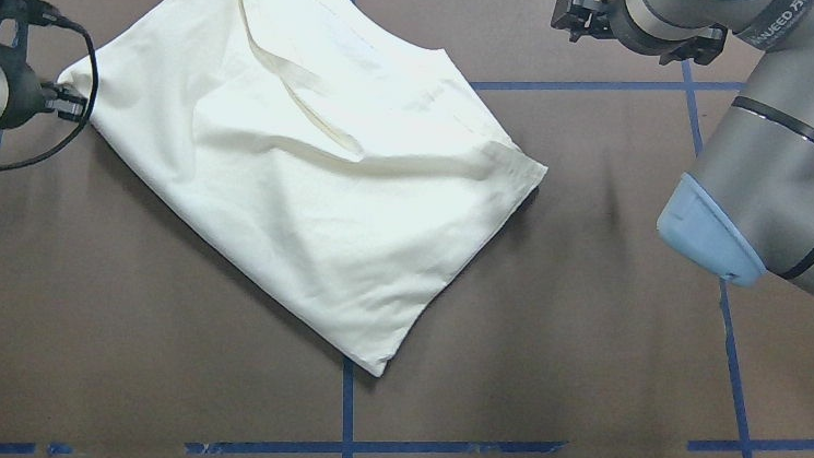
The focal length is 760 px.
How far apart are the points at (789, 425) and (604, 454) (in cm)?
19.0
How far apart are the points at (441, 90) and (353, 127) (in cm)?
11.6
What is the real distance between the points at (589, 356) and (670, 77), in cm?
34.9
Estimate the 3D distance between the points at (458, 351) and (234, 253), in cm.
25.7
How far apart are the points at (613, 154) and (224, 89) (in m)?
0.45
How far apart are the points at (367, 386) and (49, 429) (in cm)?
31.9
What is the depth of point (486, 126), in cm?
86.4
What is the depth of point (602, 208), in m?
0.85
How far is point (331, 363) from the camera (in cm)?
78.7
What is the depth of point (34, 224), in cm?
82.9
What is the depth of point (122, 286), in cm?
81.5
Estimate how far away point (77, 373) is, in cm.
78.1
